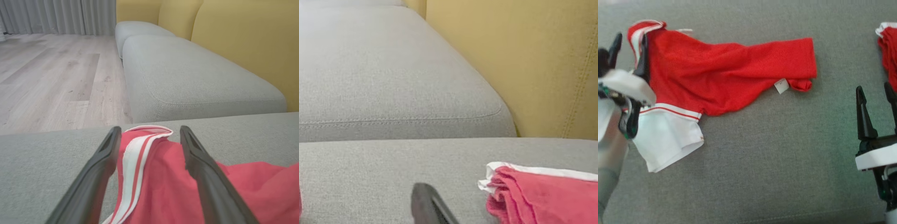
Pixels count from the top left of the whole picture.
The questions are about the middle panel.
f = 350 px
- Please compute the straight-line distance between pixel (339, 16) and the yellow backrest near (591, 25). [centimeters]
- 85.8 cm
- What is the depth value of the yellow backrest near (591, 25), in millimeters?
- 542 mm
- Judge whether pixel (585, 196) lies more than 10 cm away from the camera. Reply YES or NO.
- YES
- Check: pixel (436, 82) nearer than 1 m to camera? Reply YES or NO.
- YES
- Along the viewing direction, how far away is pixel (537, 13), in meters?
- 0.638 m
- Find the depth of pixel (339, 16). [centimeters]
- 118.0 cm
